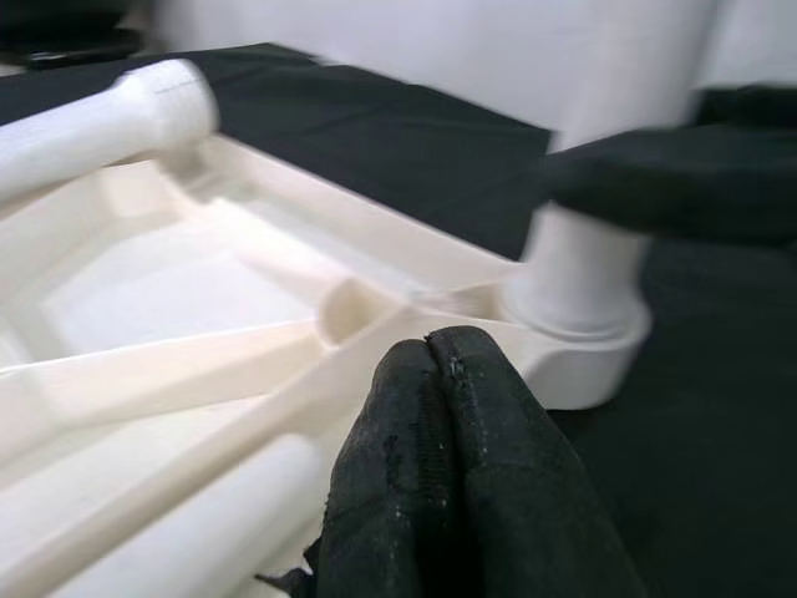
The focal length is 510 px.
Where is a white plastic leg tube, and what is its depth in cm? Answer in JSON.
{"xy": [158, 106], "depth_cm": 30.7}
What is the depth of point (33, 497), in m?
0.162
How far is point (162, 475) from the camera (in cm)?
14.9
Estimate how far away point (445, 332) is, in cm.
9.0
